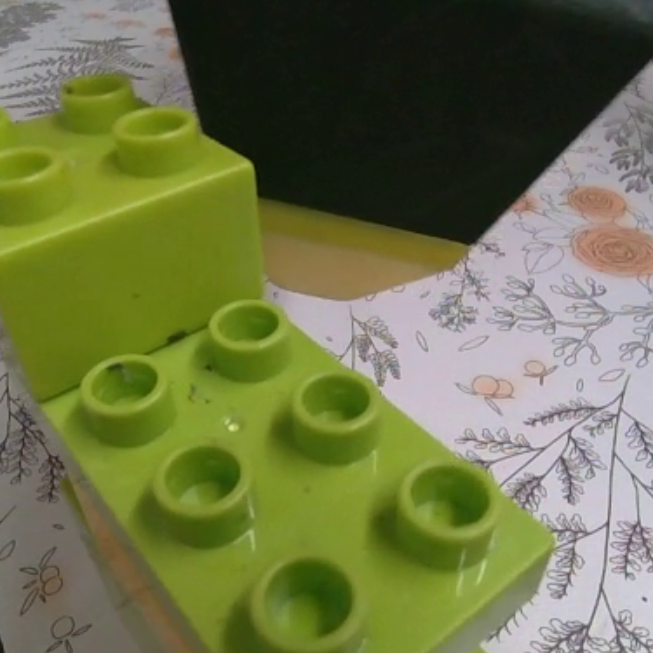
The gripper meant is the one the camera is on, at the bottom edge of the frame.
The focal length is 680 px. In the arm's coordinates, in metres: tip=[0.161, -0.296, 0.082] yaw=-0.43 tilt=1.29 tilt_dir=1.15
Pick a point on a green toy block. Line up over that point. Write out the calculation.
Green toy block: pixel (276, 490)
Where the gripper would land: (328, 632)
Error right in the image ~ -0.004 m
Error up in the image ~ -0.003 m
Image right, in the arm's axes = (cos(yaw), sin(yaw)) = (cos(-0.43), sin(-0.43)) = (0.909, -0.417)
Image up, in the arm's axes = (-sin(yaw), cos(yaw)) = (0.417, 0.909)
Move = error right * image right + error up * image up = -0.004 * (0.909, -0.417) + (-0.003) * (0.417, 0.909) = (-0.005, -0.001) m
New position = tip + move = (0.161, -0.296) + (-0.005, -0.001) = (0.156, -0.297) m
Length of the move = sqrt((-0.005)**2 + (-0.001)**2) = 0.005 m
Already lined up (within 0.02 m)? 0.005 < 0.02, so yes
